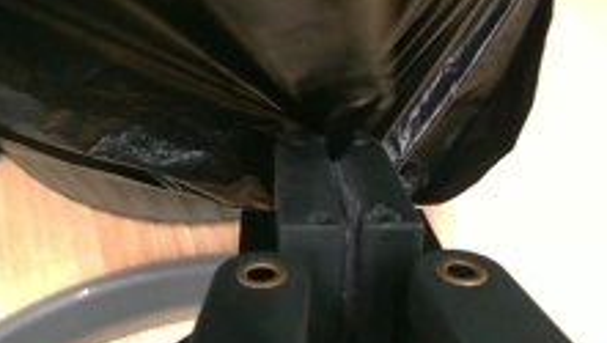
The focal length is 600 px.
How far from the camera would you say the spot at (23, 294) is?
about 17.7cm
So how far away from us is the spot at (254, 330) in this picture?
about 6.1cm
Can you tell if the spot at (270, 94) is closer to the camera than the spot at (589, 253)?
yep
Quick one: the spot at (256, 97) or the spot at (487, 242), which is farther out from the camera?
the spot at (487, 242)
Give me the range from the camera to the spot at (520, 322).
about 6.4cm
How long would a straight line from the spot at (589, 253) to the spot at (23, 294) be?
about 16.9cm
